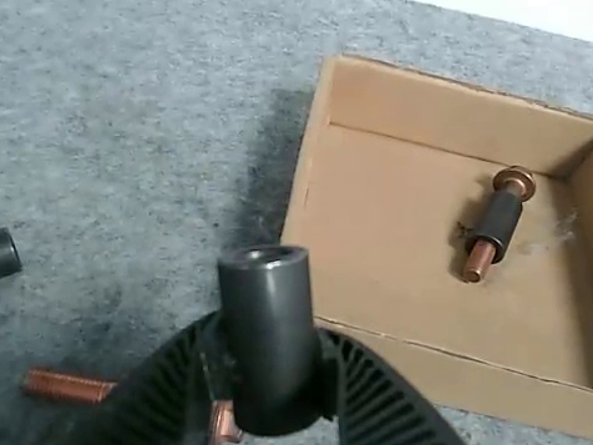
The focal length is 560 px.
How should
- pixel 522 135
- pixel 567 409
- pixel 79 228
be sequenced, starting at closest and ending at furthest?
pixel 567 409, pixel 79 228, pixel 522 135

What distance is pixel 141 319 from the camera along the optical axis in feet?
0.685

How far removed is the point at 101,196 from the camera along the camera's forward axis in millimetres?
244

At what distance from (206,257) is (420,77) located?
13.9cm

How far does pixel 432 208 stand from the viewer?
276 millimetres

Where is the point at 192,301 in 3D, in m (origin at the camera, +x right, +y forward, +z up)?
(-0.040, 0.217, -0.030)

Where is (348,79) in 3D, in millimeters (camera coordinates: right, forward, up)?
(26, 282, 72)

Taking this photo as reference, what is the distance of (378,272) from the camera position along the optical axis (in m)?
0.243

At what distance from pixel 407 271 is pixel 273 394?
14.6cm

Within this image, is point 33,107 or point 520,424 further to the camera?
point 33,107

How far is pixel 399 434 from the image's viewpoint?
0.090 metres

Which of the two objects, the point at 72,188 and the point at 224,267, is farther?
the point at 72,188

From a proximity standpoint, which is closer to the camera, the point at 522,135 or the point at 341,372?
the point at 341,372

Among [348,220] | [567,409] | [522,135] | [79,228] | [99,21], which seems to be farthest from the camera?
[99,21]

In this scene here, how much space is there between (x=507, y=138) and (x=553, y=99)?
9.8cm

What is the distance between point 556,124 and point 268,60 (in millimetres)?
164

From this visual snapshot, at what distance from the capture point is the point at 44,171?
24.9 centimetres

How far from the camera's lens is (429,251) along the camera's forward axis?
0.257 meters

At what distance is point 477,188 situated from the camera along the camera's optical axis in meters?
0.292

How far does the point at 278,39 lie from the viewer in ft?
1.160

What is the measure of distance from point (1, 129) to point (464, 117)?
0.224 m

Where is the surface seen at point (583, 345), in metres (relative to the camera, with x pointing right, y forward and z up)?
(0.121, 0.236, -0.052)
